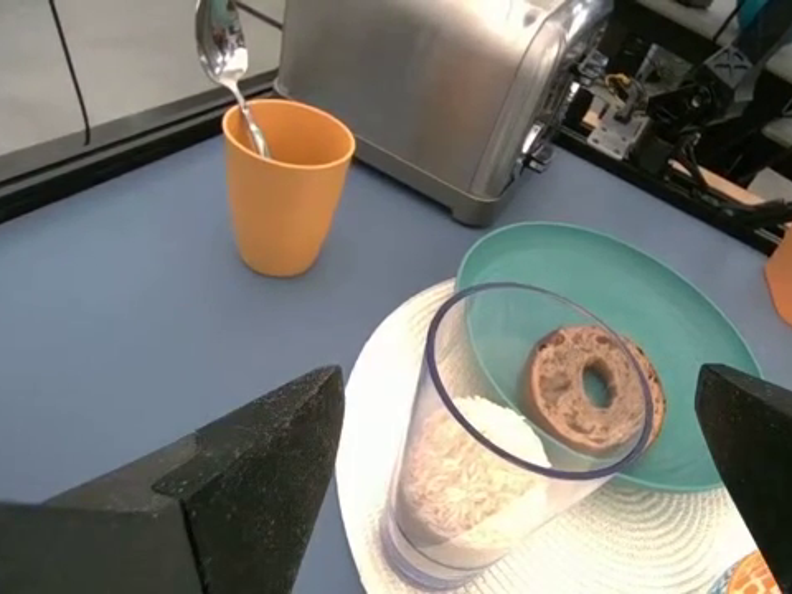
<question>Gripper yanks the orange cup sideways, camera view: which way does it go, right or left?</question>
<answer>right</answer>
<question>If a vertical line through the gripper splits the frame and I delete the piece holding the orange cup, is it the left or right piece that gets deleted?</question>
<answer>left</answer>
